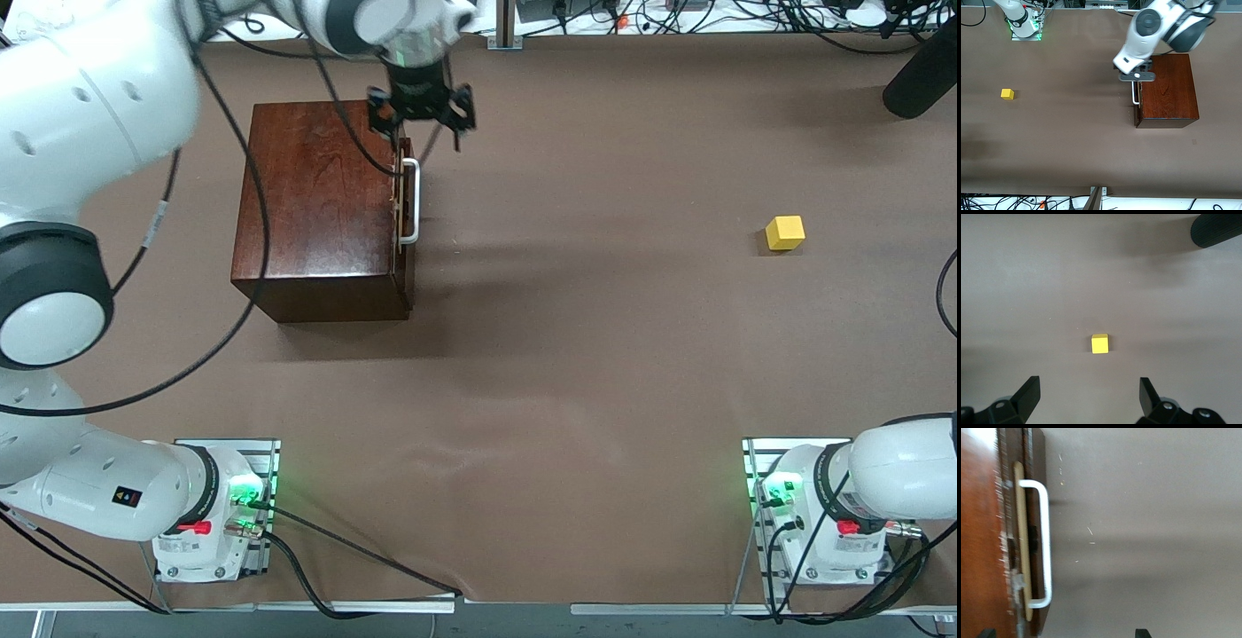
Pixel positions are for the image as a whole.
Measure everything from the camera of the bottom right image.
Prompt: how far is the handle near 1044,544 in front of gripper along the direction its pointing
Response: 13 cm

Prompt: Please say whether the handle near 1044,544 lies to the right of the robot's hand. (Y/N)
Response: N

